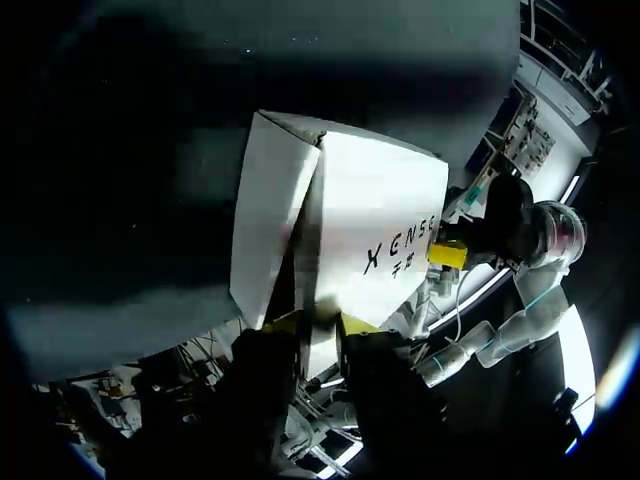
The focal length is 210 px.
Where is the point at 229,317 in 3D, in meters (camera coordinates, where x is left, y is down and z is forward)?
(0.103, 0.093, 0.208)

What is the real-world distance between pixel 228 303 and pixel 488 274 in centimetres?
535.9

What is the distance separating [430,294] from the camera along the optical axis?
1.364 metres

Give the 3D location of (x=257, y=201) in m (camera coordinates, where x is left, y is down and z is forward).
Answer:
(0.032, -0.016, 0.100)

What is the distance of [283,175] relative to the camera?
8.7 cm

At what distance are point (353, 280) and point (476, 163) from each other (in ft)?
15.019

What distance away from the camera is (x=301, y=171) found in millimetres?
82

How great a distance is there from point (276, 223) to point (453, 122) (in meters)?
0.286

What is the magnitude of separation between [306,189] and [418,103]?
14.4 cm

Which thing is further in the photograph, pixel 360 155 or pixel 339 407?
pixel 339 407

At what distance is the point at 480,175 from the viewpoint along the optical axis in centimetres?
317.0

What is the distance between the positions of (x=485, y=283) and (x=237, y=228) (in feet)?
17.988

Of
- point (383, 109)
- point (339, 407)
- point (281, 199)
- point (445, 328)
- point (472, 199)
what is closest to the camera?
point (281, 199)

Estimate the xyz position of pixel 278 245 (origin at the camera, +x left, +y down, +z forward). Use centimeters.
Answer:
(2.1, 0.5, 10.0)

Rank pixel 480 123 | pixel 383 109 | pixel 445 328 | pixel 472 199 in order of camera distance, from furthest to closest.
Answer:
pixel 445 328 > pixel 472 199 > pixel 480 123 > pixel 383 109

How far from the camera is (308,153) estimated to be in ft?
0.258

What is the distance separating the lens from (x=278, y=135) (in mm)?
81

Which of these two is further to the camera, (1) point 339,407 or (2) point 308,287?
(1) point 339,407

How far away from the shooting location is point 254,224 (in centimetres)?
10.7

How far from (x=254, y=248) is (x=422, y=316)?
1549 millimetres

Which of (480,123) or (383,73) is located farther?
(480,123)

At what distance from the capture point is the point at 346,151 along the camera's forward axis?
8.5cm

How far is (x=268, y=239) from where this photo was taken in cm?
10.4
